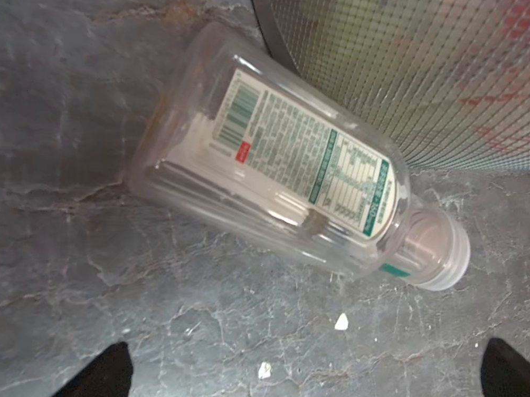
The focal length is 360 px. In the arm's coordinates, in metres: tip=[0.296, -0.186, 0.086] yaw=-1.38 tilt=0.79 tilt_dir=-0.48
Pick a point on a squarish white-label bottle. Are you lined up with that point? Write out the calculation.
Squarish white-label bottle: pixel (252, 154)
Spot straight below the gripper: (209, 300)
Error right in the picture ≈ -0.008 m (as if seen from straight overhead; perspective puts the point's pixel right of the landing spot)
Error up in the picture ≈ 0.053 m
Picture right, in the arm's axes = (cos(yaw), sin(yaw)) = (cos(-1.38), sin(-1.38)) = (0.190, -0.982)
Picture up, in the arm's axes = (-sin(yaw), cos(yaw)) = (0.982, 0.190)
Move = error right × picture right + error up × picture up = -0.008 × (0.190, -0.982) + 0.053 × (0.982, 0.190) = (0.051, 0.018) m
New position = tip + move = (0.296, -0.186) + (0.051, 0.018) = (0.347, -0.168) m
Distance to move = √(0.051² + 0.018²) = 0.054 m
Lined up (within 0.02 m)? 0.054 ≥ 0.02, so no
